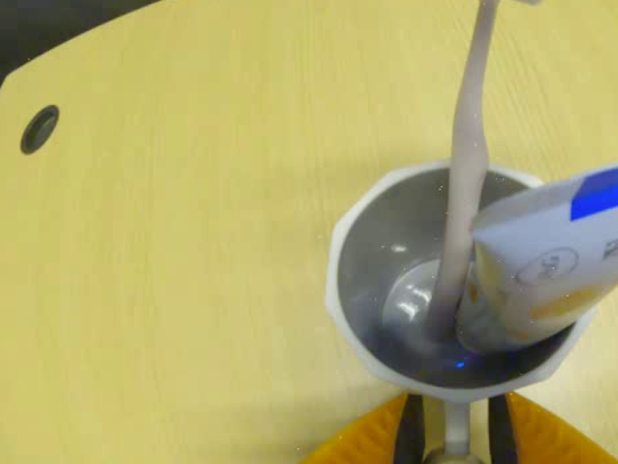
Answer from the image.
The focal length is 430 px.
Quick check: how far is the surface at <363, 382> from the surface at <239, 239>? 12.5 centimetres.
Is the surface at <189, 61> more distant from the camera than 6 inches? Yes.
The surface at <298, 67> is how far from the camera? 32.0 centimetres.
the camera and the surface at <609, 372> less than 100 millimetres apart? No.
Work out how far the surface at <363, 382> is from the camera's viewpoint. 21.6 centimetres.
